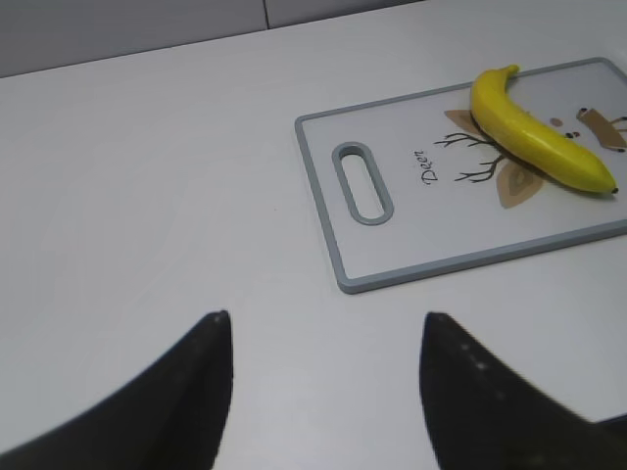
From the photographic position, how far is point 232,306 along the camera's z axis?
0.388m

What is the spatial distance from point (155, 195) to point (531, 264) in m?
0.348

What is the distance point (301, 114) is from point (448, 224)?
217 mm

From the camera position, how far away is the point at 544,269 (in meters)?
0.390

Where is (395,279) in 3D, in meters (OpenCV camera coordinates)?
(0.064, 0.048, 0.388)

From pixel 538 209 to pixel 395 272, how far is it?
0.143 m

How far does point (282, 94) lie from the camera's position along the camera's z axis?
564 millimetres

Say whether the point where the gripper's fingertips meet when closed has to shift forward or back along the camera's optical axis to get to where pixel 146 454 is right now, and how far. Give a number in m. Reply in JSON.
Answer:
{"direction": "back", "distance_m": 0.056}

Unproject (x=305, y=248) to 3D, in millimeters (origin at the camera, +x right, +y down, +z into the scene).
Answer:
(-10, 25, 420)

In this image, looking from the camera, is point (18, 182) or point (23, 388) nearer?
point (23, 388)

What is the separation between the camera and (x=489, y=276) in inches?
15.35

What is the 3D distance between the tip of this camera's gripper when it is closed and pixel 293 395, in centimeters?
23.9

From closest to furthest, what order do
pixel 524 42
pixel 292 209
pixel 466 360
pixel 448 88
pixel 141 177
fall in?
1. pixel 466 360
2. pixel 292 209
3. pixel 141 177
4. pixel 448 88
5. pixel 524 42

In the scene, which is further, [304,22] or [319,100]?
[304,22]

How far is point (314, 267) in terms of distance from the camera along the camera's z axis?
1.334ft

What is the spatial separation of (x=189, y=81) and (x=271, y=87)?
4.16 inches

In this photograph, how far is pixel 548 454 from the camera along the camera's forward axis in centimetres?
6.4

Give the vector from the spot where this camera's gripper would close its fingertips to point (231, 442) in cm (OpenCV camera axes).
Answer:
(-5.9, 11.6, 20.3)

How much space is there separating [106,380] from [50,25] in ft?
1.539

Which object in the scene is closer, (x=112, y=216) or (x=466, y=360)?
(x=466, y=360)

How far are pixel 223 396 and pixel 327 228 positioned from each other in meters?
0.318

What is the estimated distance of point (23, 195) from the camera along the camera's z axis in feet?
1.601

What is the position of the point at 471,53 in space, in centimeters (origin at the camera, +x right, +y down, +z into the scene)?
(18.8, -20.2, 58.6)

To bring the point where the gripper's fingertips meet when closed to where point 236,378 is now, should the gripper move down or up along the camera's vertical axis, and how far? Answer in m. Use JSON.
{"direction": "down", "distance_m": 0.083}

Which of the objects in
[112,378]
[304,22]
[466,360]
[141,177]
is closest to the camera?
[466,360]

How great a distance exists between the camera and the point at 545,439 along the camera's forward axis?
6.8 cm

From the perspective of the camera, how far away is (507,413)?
7.6 centimetres
